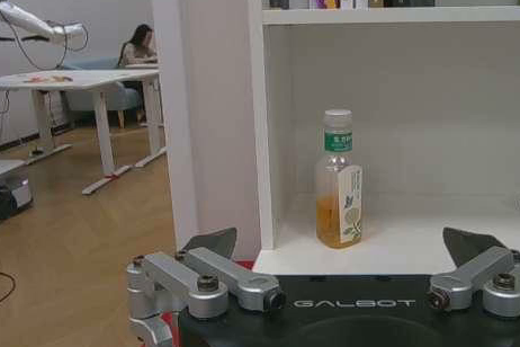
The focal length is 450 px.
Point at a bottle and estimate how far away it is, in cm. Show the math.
Location: (337, 178)
Endpoints: (338, 109), (338, 247)
Size in the image = 247 - 109 = 138 px
Actual size ~ 20.7 cm
Depth = focal length * actual size / size in the image = 450 * 20.7 / 138 = 67.5 cm
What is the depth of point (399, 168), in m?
0.862
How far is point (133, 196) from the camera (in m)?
2.953
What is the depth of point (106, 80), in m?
3.213
